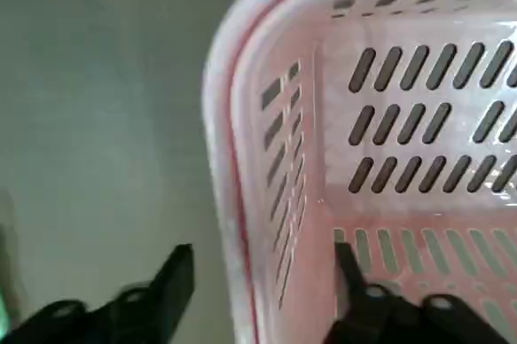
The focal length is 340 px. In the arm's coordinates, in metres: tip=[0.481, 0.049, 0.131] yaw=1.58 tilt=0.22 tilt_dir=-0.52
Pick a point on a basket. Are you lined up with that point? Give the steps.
Basket: at (385, 90)
Where the gripper would land: (266, 253)
Error right in the picture ≈ 0.068 m
Error up in the picture ≈ 0.052 m
Picture right, in the arm's axes = (cos(yaw), sin(yaw)) = (cos(1.58), sin(1.58)) = (-0.009, 1.000)
Picture up, in the arm's axes = (-sin(yaw), cos(yaw)) = (-1.000, -0.009)
Move = error right × picture right + error up × picture up = 0.068 × (-0.009, 1.000) + 0.052 × (-1.000, -0.009) = (-0.053, 0.068) m
Target = tip + move = (0.481, 0.049) + (-0.053, 0.068) = (0.428, 0.117) m
Distance to move = √((-0.053)² + 0.068²) = 0.086 m
Lined up (within 0.02 m)? 0.086 ≥ 0.02, so no
